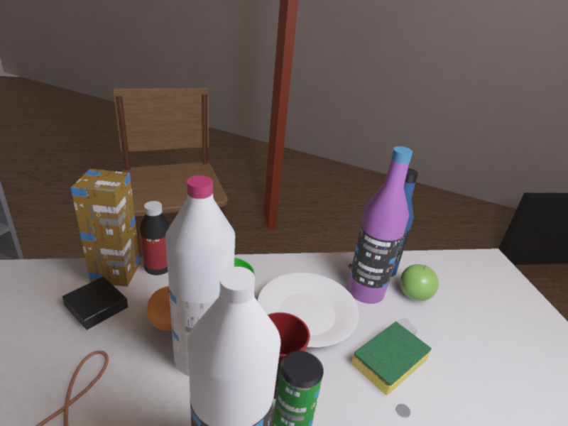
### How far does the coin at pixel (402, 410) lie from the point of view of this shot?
607 mm

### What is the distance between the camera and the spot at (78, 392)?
586 mm

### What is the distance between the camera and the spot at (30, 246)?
2178 mm

